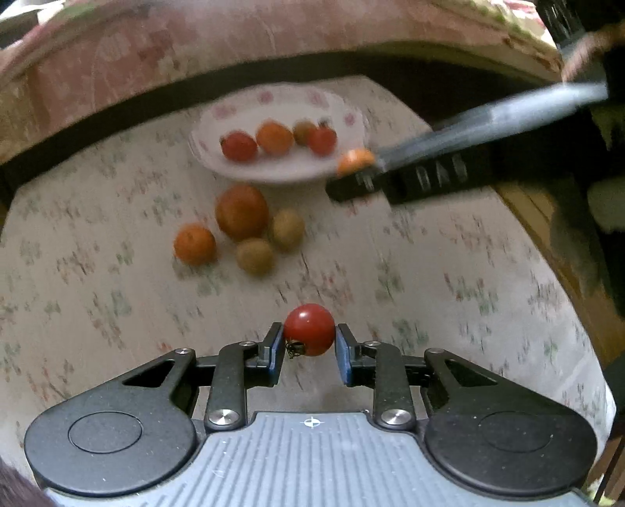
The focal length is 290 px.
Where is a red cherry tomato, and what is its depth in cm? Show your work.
Location: (308, 327)
Edge pixels: (291, 312), (331, 344)
Span in the image = sqrt((331 - 291)**2 + (344 - 312)**2) = 51 px
Real span ~ 2.7 cm
Distance = focal length * real span / span in the image = 290 * 2.7 / 51 = 15.4 cm
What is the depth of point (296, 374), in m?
0.18
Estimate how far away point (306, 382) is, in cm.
17.7
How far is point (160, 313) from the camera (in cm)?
19.3
